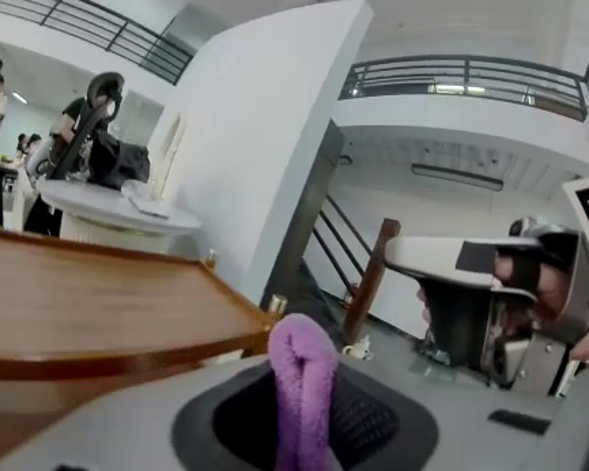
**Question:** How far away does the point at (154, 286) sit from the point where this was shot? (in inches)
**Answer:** The point at (154, 286) sits about 10.5in away.

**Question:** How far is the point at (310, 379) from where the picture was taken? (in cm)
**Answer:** The depth is 7.9cm.

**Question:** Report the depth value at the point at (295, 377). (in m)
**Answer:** 0.081m, roughly.

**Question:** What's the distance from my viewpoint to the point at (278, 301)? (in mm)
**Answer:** Maybe 269mm.

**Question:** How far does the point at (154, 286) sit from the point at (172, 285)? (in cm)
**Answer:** I get 2.9cm.

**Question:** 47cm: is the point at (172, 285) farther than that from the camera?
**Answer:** No.

